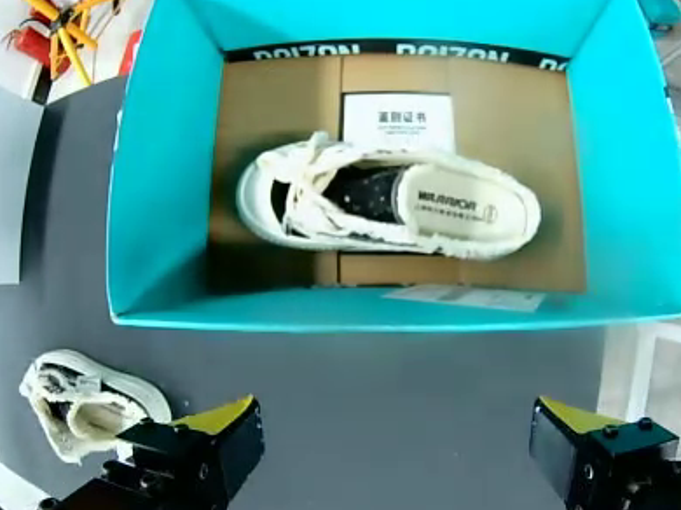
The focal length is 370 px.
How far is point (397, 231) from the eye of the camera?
0.779ft

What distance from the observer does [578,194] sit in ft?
1.035

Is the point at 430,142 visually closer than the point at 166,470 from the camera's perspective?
No

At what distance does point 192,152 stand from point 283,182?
111 millimetres

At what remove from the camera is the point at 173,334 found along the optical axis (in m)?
0.378

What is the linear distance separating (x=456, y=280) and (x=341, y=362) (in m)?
0.136

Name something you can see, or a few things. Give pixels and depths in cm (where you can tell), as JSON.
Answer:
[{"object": "shoebox", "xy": [173, 124], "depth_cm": 29.4}, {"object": "boxed sneaker", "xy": [390, 203], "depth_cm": 25.0}, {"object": "table sneaker", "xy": [86, 399]}, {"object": "white slip", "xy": [402, 123], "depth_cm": 35.0}]

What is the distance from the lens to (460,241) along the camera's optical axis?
0.267m

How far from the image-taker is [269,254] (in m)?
0.361

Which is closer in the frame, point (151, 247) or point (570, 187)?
point (151, 247)

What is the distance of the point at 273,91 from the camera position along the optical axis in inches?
14.57

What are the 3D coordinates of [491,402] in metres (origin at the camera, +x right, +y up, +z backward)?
(0.147, -0.147, -0.324)

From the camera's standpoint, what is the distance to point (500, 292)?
0.300m

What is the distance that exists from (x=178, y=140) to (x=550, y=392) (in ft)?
1.433

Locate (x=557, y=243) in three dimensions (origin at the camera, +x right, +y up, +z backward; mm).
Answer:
(211, 14, -317)

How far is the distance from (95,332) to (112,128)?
265mm

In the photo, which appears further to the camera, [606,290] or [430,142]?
[430,142]

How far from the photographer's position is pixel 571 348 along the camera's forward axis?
31.3 centimetres
